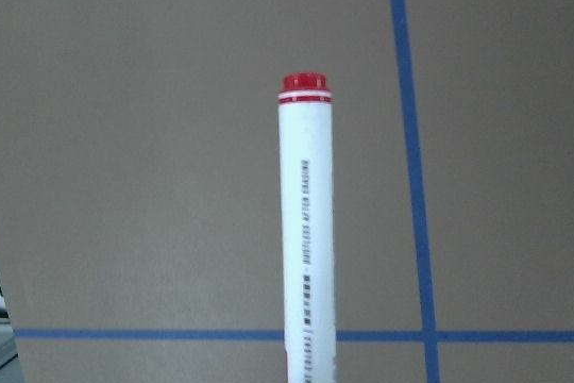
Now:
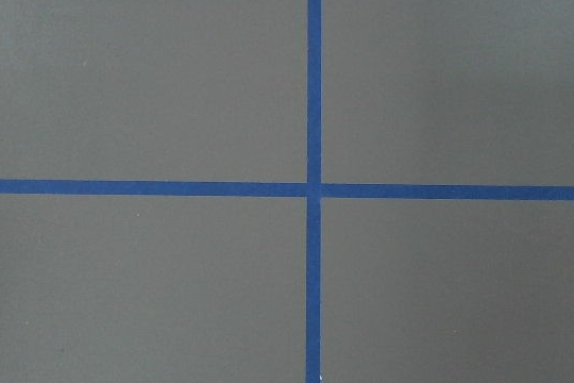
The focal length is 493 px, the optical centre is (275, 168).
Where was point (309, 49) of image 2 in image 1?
out of view
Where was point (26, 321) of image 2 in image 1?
out of view
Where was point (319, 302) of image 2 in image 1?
out of view
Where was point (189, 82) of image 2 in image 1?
out of view
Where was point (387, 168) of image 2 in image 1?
out of view
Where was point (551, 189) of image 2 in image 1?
out of view
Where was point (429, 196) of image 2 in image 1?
out of view
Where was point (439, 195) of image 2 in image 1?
out of view
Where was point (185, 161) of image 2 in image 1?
out of view
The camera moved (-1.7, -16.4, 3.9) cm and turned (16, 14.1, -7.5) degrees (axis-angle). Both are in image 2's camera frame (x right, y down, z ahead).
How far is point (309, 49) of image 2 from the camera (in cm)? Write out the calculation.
Same point in image 1: out of view, so can't triangulate
Estimated depth ≈ 36.2 cm
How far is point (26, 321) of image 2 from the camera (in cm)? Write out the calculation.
Same point in image 1: out of view, so can't triangulate
Estimated depth ≈ 34.3 cm
